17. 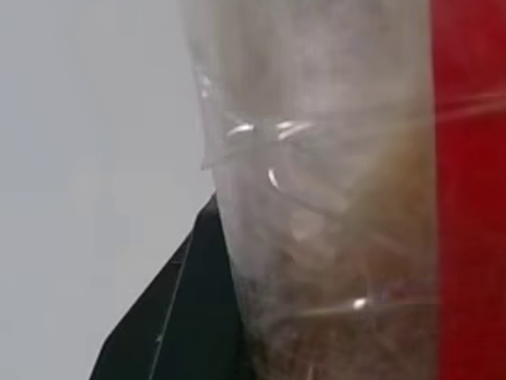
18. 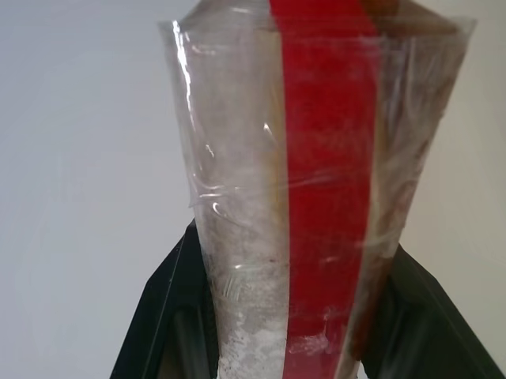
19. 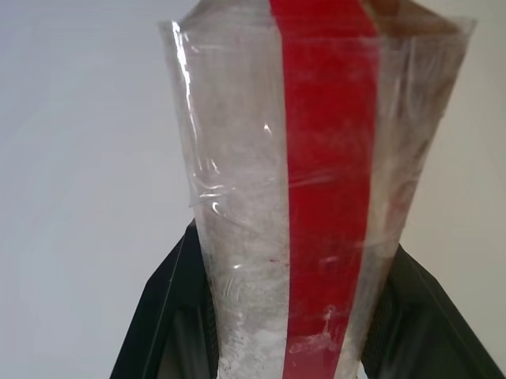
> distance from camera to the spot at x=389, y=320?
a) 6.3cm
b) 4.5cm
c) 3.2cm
a) 6.3cm
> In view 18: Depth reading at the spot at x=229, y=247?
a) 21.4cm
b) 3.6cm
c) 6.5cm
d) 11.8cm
c) 6.5cm
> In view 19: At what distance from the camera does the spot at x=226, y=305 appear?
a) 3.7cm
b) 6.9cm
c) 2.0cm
b) 6.9cm
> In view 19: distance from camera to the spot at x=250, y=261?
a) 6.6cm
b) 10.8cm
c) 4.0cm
a) 6.6cm
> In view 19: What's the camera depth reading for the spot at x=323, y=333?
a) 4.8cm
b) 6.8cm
b) 6.8cm
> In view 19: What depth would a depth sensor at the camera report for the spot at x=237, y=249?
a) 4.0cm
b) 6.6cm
b) 6.6cm
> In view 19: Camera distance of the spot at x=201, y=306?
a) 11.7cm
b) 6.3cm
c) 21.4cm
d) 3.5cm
b) 6.3cm
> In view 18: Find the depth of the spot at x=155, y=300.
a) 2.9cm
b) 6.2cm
b) 6.2cm
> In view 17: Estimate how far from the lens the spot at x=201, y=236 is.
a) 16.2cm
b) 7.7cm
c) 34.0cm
b) 7.7cm
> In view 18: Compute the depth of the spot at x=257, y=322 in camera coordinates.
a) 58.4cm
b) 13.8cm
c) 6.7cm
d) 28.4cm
c) 6.7cm
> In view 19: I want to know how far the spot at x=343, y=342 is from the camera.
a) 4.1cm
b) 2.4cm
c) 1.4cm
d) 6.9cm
d) 6.9cm
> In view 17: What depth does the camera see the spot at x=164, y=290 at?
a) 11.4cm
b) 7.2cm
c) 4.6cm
b) 7.2cm
